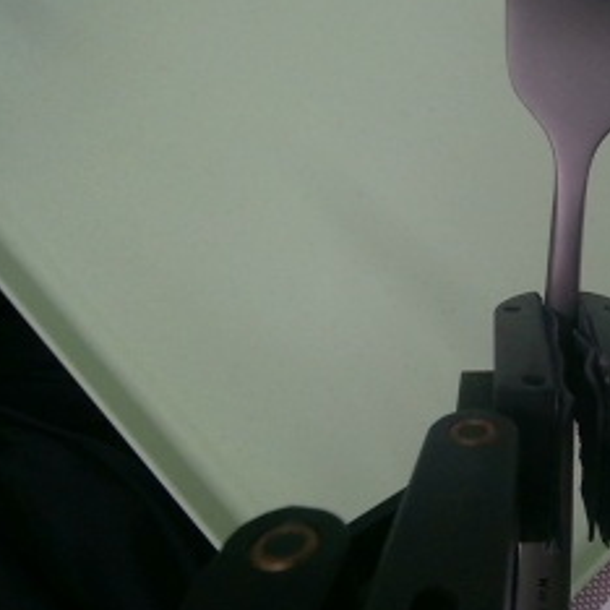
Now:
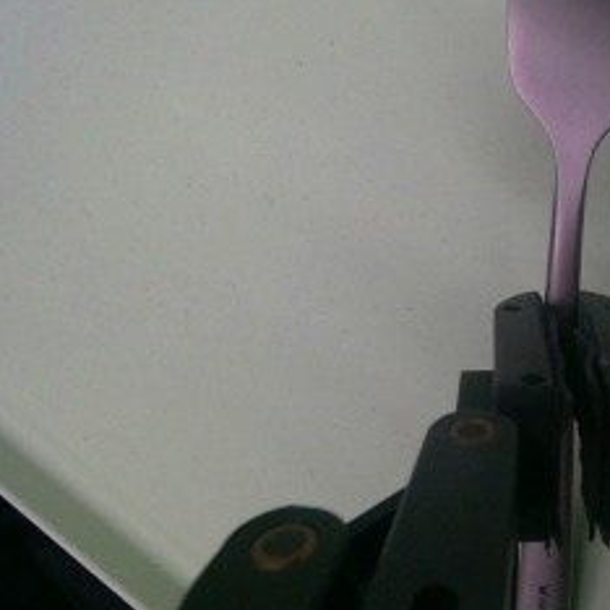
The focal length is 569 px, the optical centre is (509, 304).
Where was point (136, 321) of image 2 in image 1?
[223, 257]
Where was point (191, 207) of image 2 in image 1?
[297, 186]
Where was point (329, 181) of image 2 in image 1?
[405, 189]
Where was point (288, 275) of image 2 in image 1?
[356, 245]
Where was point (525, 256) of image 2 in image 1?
[525, 262]
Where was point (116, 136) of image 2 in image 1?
[254, 128]
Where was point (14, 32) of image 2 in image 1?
[201, 46]
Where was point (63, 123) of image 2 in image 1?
[216, 111]
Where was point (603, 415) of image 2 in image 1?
on the gripper
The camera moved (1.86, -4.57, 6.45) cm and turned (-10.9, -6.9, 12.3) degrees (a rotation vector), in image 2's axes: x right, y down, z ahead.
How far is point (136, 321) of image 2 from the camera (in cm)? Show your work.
In image 1: (223, 257)
Lens distortion: small
Corrected for the turn = (223, 257) rotated by (10.9, 6.9, -12.3) degrees = (284, 205)
Disparity in x = 284 - 136 = 148 px
Pixels from centre = 284 - 509 = -225 px
Depth = (focal length * move right - pixels from centre * move ahead) / disparity = (569 * 1.86 - (-225) * 6.45) / 148 = (1058.34 - (-1451.25)) / 148 = 2509.59 / 148 = 17.0 cm
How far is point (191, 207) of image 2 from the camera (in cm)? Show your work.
In image 1: (297, 186)
Lens distortion: small
Corrected for the turn = (297, 186) rotated by (10.9, 6.9, -12.3) degrees = (331, 118)
Disparity in x = 331 - 191 = 140 px
Pixels from centre = 331 - 509 = -178 px
Depth = (focal length * move right - pixels from centre * move ahead) / disparity = (569 * 1.86 - (-178) * 6.45) / 140 = (1058.34 - (-1148.1)) / 140 = 2206.44 / 140 = 15.8 cm
